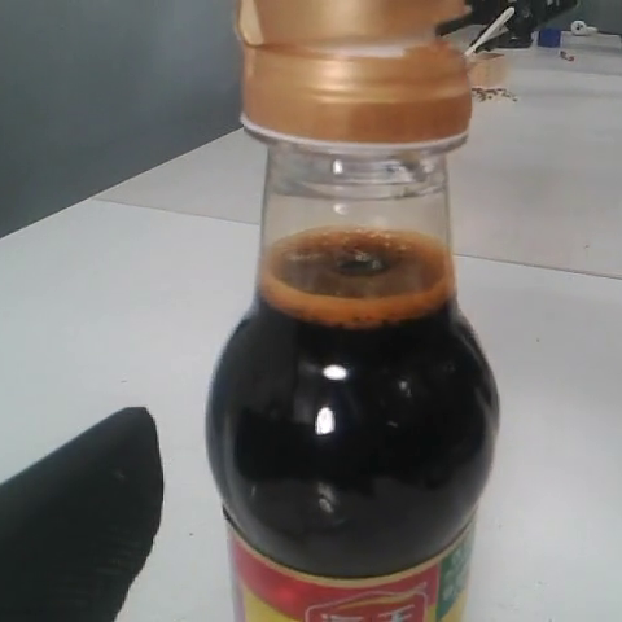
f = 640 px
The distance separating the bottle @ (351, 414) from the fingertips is 1.3 centimeters.
